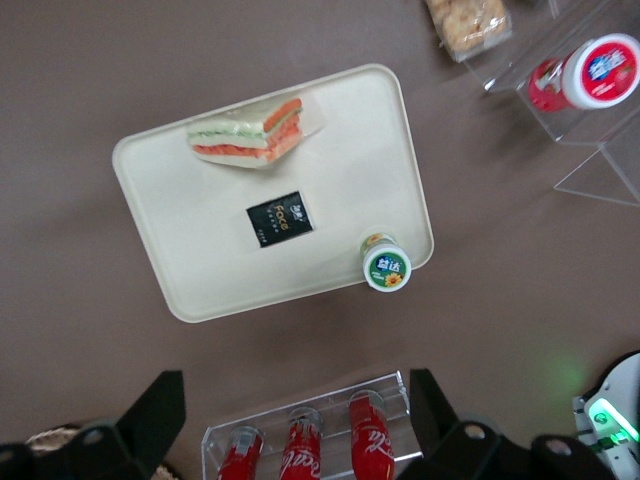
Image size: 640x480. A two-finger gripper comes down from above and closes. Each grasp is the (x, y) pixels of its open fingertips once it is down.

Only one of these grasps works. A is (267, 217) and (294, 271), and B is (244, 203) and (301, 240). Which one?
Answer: B

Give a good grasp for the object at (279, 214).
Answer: [[271, 189], [292, 242]]

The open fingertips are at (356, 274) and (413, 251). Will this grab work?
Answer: Yes

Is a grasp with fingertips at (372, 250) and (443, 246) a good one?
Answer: No

